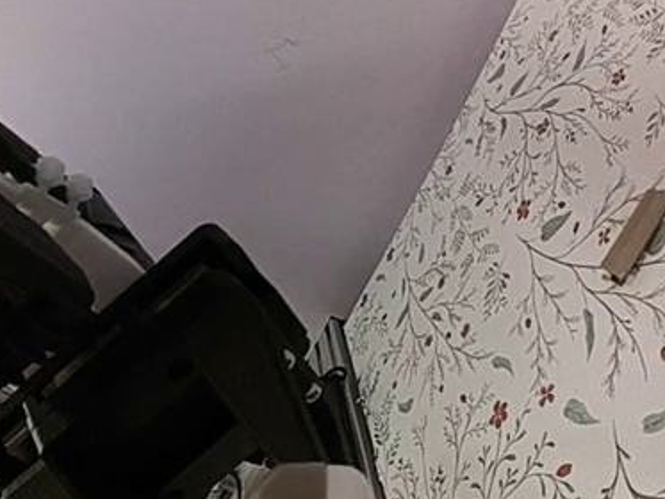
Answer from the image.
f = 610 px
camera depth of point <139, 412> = 150 millimetres
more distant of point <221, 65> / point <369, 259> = Point <369, 259>
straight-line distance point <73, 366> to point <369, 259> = 634 millimetres
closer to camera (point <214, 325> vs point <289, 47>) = Point <214, 325>
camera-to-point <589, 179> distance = 394 millimetres
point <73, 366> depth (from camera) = 149 millimetres
